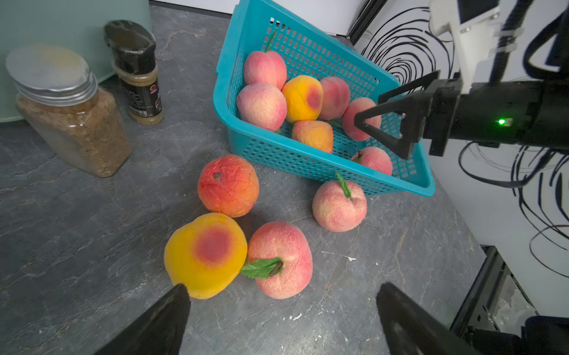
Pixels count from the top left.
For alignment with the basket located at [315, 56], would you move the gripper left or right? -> Hmm, right.
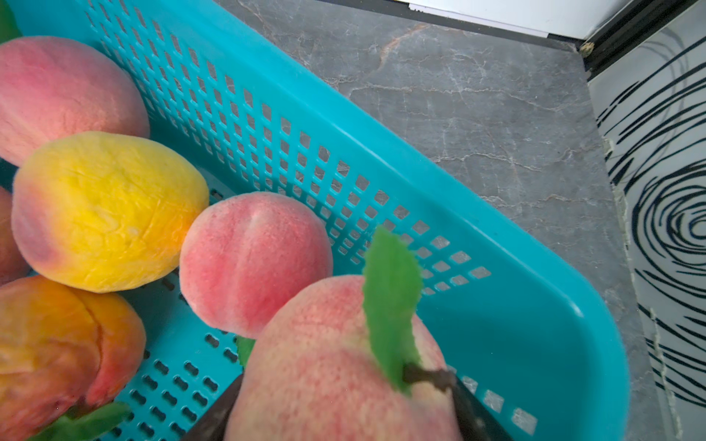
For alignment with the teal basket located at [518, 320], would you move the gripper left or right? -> Hmm, right.
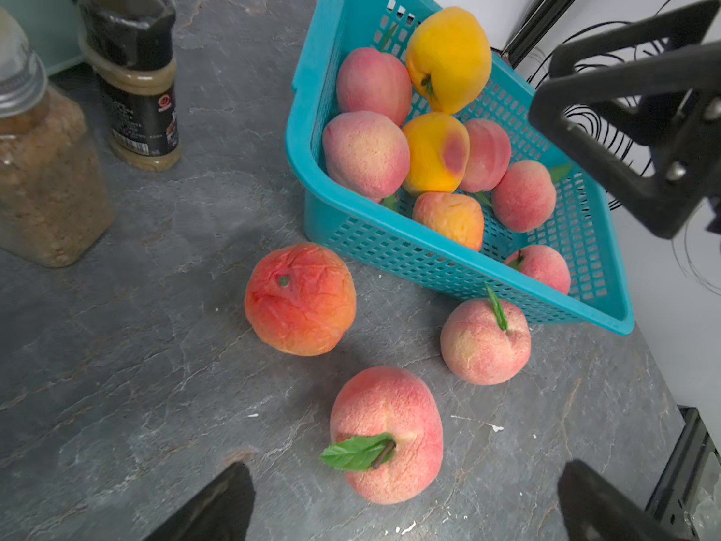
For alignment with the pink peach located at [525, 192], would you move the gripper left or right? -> Hmm, right.
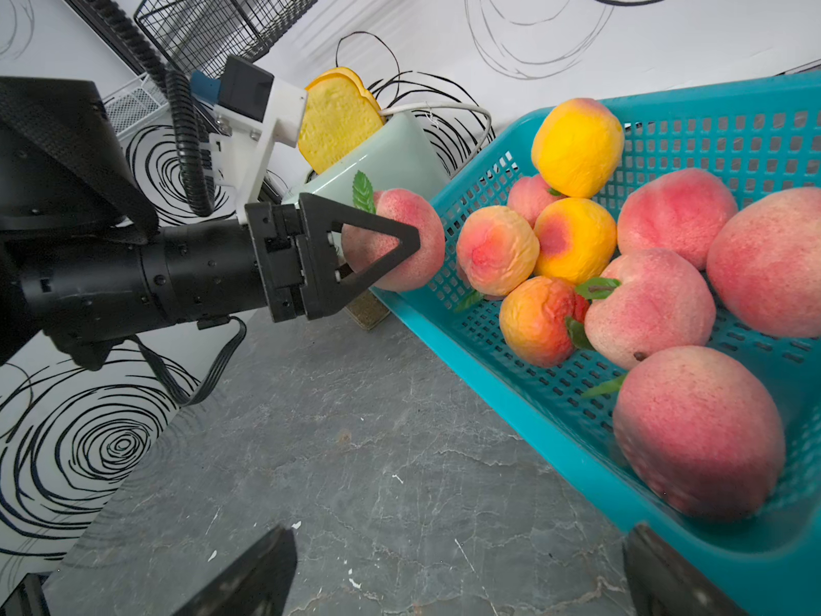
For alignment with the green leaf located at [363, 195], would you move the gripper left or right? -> Hmm, left.
